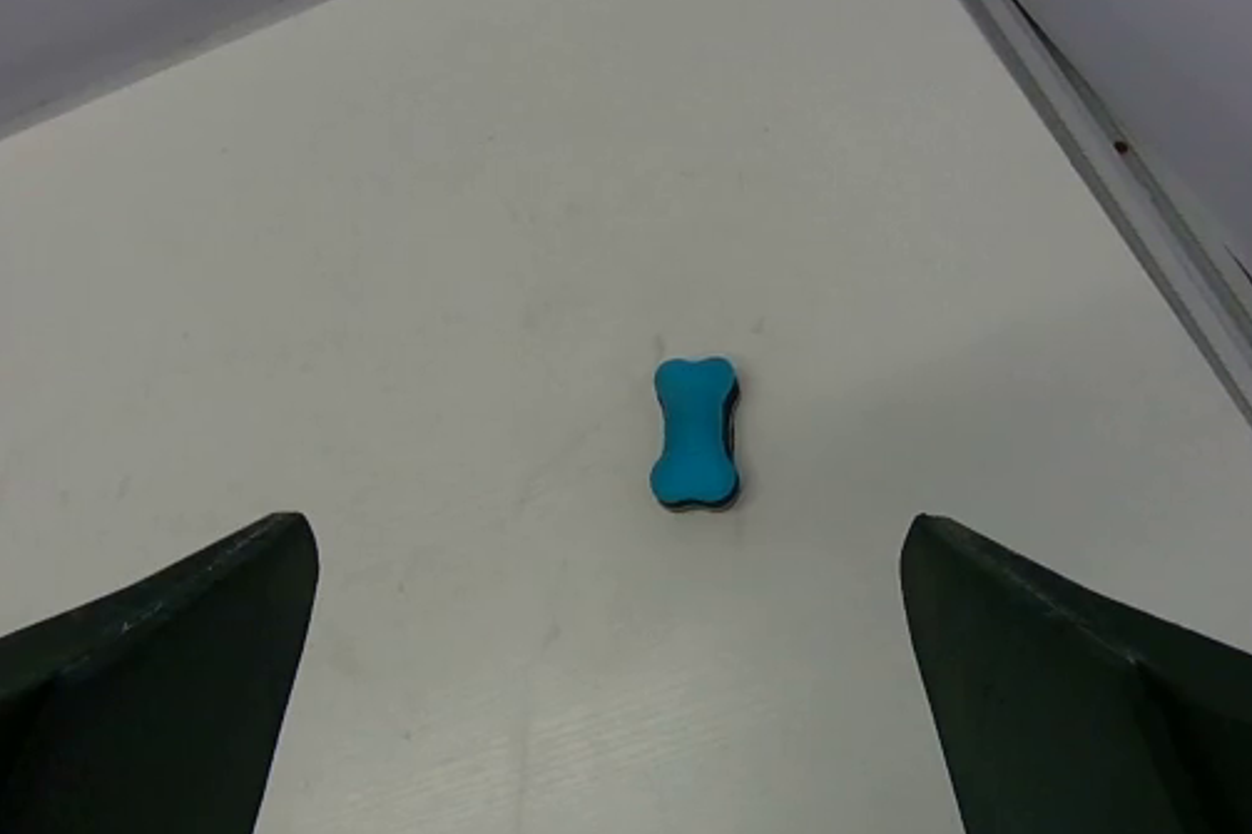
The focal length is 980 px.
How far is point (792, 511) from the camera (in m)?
0.448
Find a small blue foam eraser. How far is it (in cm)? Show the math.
Pixel: (698, 389)
Edges: (695, 362), (695, 506)
Apparent span = 506 − 362 = 144 px
True span ≈ 6.9 cm
Distance = focal length × true span / apparent span = 980 × 6.9 / 144 = 47.0 cm
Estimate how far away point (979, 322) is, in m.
0.465
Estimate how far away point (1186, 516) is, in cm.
41.2
